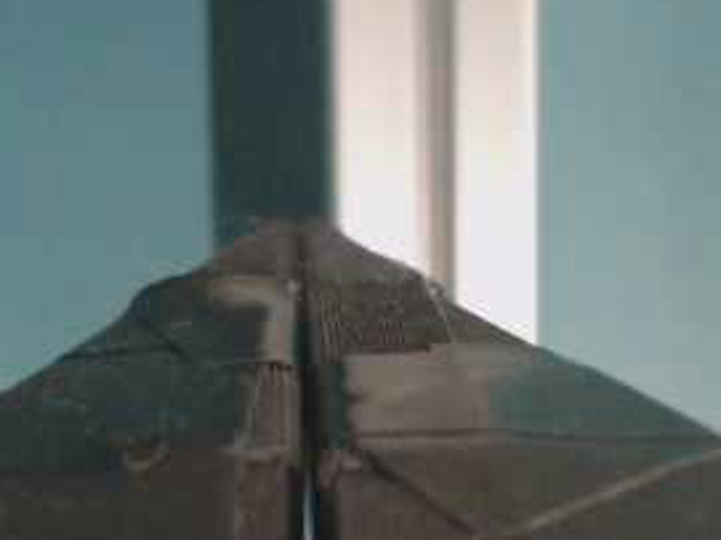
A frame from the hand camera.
What's the 3D distance the point at (62, 299) to the point at (687, 171) in centimeters? -> 11.7 cm
distance from camera to the point at (647, 230) in centimeters? -> 31.3 cm
If you measured straight from the point at (3, 110) to the point at (89, 235) with a ruler, what would you get in centimeters? -> 2.7 cm
From this vantage point, how far off is the point at (107, 208) in centimeters? -> 30.5 cm
